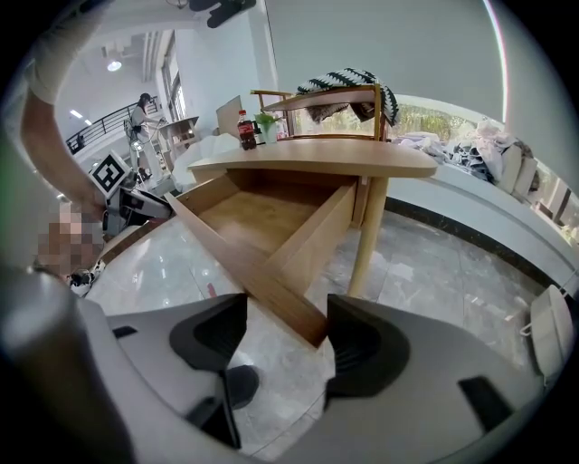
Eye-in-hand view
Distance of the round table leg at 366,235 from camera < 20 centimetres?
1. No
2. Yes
1
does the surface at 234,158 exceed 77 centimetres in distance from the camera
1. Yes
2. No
2
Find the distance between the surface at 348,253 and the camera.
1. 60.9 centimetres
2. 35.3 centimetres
1
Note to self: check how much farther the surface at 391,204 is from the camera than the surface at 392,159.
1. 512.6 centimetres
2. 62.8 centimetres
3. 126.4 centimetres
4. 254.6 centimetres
2
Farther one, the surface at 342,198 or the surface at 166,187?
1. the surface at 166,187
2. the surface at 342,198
1
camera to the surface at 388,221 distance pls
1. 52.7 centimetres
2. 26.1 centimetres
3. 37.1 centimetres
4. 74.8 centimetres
4
